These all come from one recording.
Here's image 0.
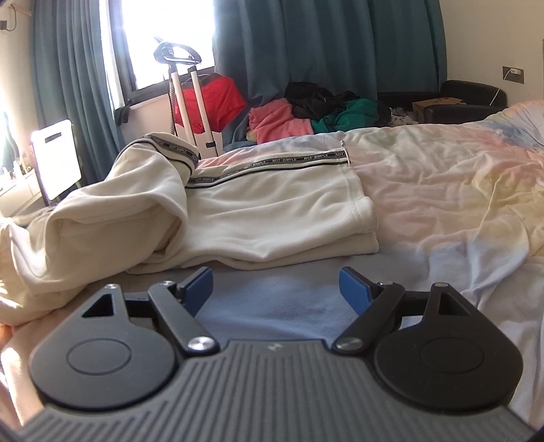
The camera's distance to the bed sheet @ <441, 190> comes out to 342 mm.
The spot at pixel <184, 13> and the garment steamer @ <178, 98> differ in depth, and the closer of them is the garment steamer @ <178, 98>.
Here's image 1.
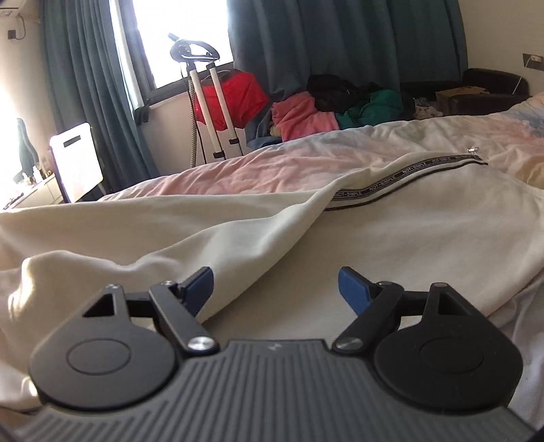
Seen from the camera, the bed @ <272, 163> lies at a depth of 478 mm.
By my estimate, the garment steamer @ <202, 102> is 967 mm from the camera.
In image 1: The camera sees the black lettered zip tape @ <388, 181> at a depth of 319 mm.
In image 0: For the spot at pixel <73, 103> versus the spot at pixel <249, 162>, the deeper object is the spot at pixel <73, 103>.
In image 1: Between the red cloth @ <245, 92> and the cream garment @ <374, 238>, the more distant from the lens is the red cloth.
